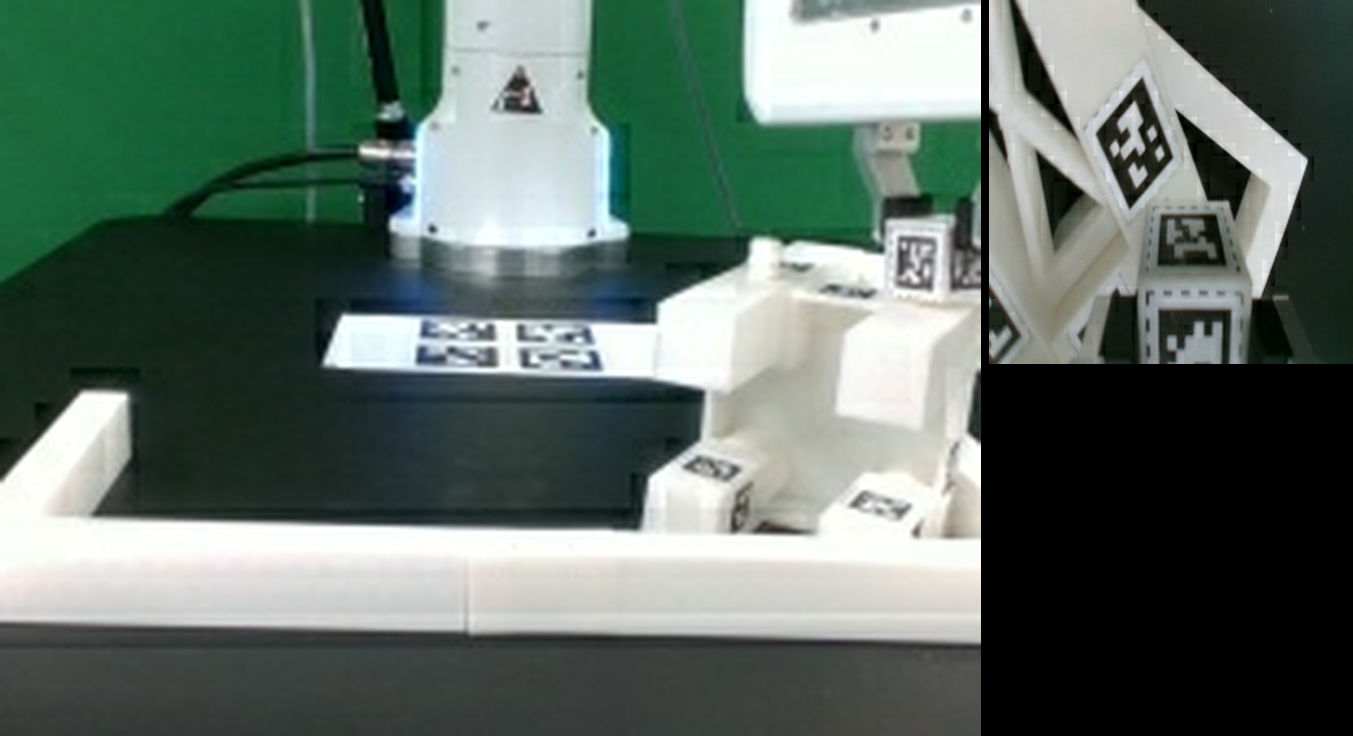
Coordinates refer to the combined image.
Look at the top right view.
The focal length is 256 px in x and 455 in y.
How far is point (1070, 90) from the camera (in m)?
0.092
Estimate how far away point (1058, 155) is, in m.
0.105
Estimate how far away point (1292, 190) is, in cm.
18.7
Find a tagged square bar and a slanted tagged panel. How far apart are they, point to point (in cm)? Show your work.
Tagged square bar: at (1191, 273), depth: about 6.8 cm
Slanted tagged panel: at (1139, 143), depth: about 9.8 cm
Difference across the image: about 2.8 cm
Depth difference = 9.8 - 6.8 = 3.0 cm
Total distance = sqrt(difference across the image^2 + depth difference^2) = sqrt(2.8^2 + 3.0^2) = 4.1 cm
